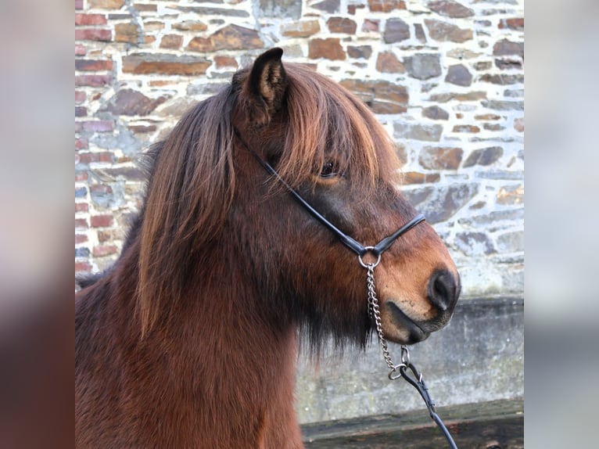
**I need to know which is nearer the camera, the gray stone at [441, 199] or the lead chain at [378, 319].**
The lead chain.

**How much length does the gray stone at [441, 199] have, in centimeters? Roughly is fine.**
21 cm.

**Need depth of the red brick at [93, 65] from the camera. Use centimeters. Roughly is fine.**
250 cm.

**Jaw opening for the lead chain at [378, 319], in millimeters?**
14 mm.

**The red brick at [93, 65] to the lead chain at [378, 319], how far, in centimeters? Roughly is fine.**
144 cm.

